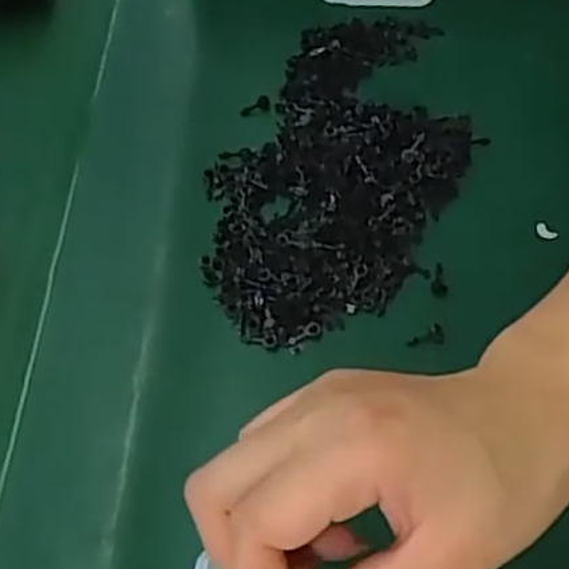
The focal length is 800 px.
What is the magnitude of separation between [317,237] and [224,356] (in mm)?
75

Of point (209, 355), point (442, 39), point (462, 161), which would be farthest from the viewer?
point (442, 39)

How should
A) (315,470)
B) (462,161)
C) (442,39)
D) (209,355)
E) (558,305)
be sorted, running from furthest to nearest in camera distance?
(442,39) → (462,161) → (209,355) → (558,305) → (315,470)

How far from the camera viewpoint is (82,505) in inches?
13.04

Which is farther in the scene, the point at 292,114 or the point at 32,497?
the point at 292,114

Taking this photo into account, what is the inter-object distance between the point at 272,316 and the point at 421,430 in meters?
0.161

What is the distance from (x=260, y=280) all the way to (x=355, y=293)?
46 mm

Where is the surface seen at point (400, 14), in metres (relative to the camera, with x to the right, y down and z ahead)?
(0.070, -0.163, 0.479)

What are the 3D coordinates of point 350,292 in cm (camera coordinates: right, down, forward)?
(3.1, 0.4, 37.8)

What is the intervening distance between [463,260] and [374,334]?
0.060m

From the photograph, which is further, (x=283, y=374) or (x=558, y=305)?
(x=283, y=374)

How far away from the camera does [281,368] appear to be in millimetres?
365

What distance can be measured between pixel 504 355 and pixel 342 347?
118mm

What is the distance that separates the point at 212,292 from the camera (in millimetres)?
381

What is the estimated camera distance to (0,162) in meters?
0.462

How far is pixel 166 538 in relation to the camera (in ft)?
1.069

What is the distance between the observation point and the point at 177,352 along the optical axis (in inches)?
14.33

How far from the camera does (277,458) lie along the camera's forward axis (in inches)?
8.96

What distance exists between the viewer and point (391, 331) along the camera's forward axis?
1.213 ft

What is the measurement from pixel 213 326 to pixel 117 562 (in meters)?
0.110

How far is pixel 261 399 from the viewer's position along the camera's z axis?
0.358m

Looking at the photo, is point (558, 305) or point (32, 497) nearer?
point (558, 305)

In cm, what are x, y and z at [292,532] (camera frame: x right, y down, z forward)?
(0.2, 6.6, 21.5)
